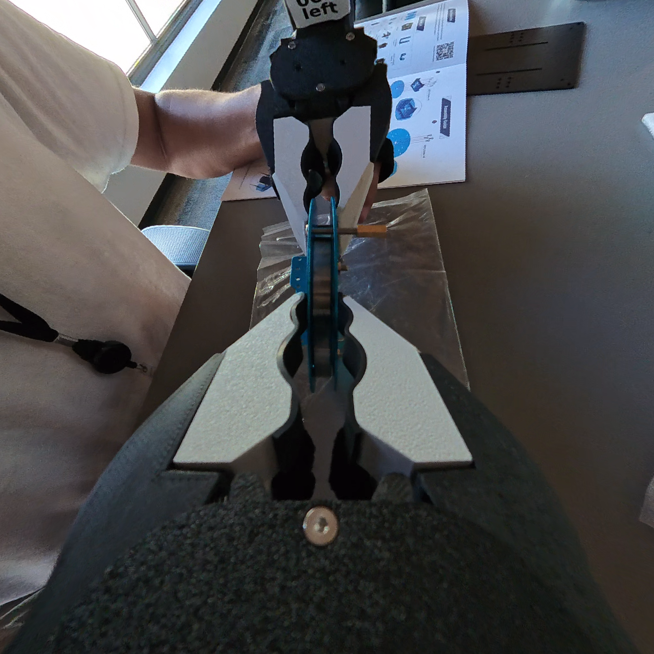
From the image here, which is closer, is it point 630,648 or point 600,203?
point 630,648

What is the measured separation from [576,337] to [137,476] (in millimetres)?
248

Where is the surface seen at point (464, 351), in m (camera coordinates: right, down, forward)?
(0.099, 0.018, 0.209)

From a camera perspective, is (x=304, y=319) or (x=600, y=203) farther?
(x=600, y=203)

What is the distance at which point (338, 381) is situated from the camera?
0.223 metres

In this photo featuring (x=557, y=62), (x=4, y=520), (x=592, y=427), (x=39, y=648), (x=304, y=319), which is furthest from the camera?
(x=557, y=62)

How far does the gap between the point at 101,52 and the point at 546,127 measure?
2.631m

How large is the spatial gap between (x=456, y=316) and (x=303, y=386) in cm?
13.0

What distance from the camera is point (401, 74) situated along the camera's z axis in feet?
1.261

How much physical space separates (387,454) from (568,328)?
0.203 meters

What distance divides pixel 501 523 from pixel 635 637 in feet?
0.559

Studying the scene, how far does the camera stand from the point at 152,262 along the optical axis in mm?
368

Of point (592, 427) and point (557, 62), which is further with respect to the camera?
point (557, 62)

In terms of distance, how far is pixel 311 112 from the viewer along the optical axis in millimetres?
206

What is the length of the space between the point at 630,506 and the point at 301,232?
238 mm

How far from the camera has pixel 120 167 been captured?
0.349 m

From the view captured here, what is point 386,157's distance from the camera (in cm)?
20.8

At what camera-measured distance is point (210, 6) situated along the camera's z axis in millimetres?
2346

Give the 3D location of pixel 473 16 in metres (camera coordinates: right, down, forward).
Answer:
(0.209, -0.441, 0.413)

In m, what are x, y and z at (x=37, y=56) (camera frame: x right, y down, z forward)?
(-0.259, -0.241, 0.258)

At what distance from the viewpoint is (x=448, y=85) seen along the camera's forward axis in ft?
1.144

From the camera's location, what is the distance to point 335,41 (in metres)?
0.197

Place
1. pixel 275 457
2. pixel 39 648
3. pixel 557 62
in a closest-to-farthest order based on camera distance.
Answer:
pixel 39 648 → pixel 275 457 → pixel 557 62
